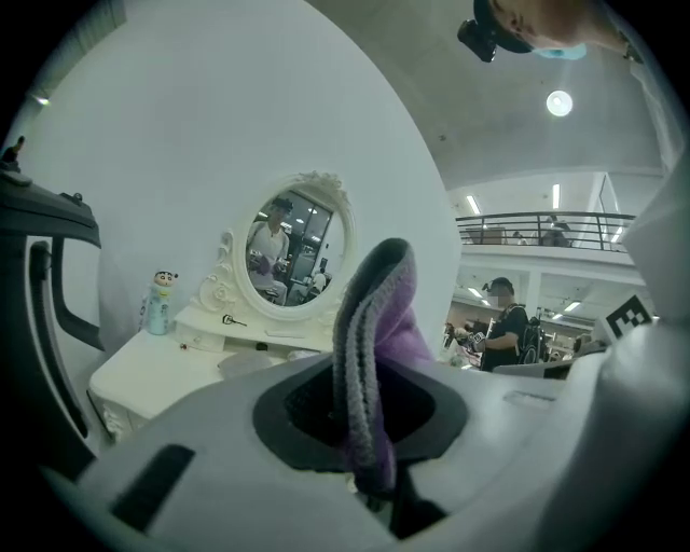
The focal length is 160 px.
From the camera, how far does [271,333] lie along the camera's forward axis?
1.916 feet

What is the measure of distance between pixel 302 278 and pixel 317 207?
34.7 centimetres

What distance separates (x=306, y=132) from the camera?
0.63 metres

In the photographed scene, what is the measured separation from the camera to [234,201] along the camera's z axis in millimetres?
524

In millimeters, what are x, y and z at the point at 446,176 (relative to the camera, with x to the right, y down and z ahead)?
(2862, -2834, 3894)

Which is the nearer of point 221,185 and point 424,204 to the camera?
point 221,185

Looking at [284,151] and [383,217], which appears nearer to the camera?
[284,151]

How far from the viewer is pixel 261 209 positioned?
606 mm

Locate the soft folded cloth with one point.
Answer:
(372, 345)

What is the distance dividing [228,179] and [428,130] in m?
5.33

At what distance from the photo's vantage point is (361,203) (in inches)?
33.30

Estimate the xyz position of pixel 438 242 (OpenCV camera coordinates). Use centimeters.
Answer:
(82.8, -29.2, 137.5)

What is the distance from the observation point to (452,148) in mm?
3345

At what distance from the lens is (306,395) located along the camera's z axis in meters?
0.06

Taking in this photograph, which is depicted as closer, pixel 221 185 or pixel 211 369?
pixel 211 369

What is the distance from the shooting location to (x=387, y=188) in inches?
37.20

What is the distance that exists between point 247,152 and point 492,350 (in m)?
2.00

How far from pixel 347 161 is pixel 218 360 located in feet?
3.42
